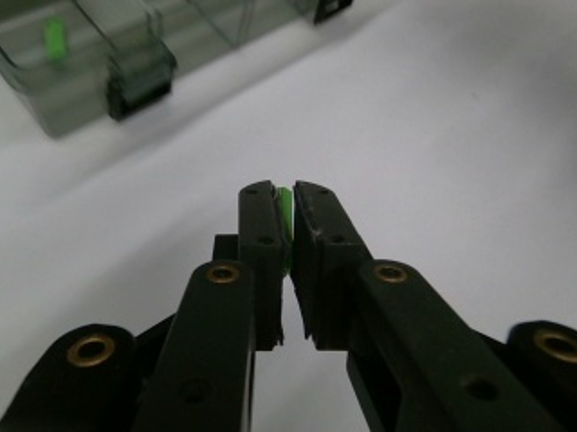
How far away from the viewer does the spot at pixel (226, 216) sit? The spot at pixel (226, 216) sits about 153 millimeters away.
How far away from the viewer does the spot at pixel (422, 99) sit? The spot at pixel (422, 99) sits about 211 millimeters away.
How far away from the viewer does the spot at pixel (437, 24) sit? The spot at pixel (437, 24) sits about 240 millimeters away.
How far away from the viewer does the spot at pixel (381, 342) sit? The spot at pixel (381, 342) sits about 65 millimeters away.
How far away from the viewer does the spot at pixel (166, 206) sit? The spot at pixel (166, 206) sits about 147 millimeters away.
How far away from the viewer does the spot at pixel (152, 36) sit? The spot at pixel (152, 36) sits about 133 millimeters away.
